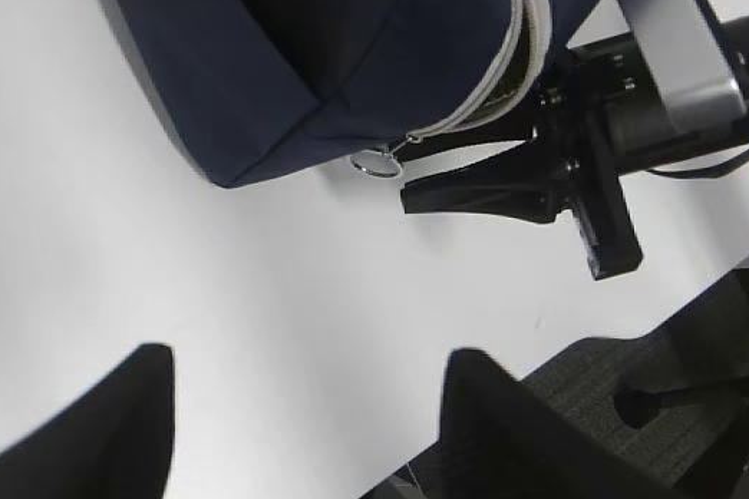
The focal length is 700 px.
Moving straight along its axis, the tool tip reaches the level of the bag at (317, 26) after 15.4 centimeters.
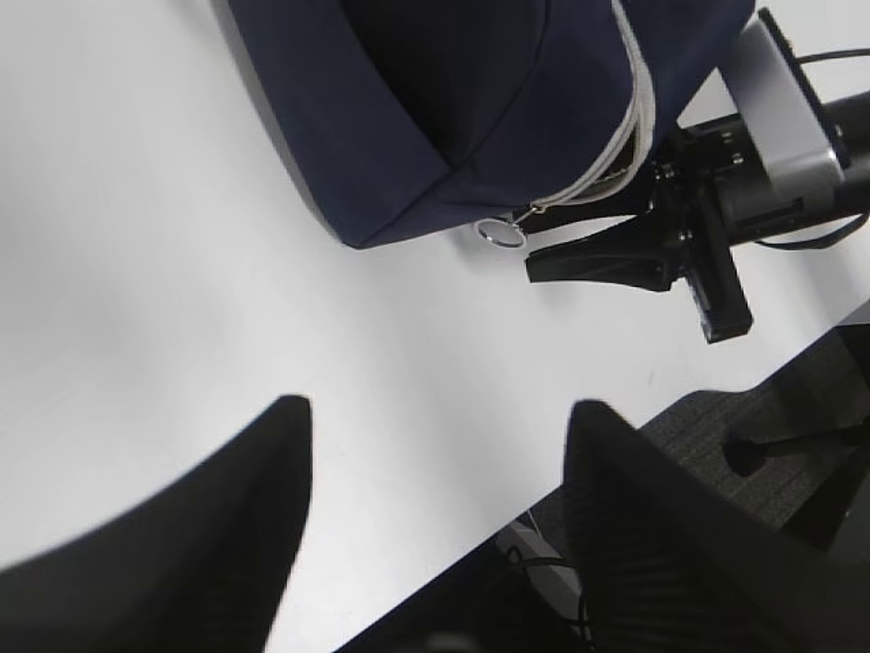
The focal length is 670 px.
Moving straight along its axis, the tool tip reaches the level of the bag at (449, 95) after 15.3 centimeters.
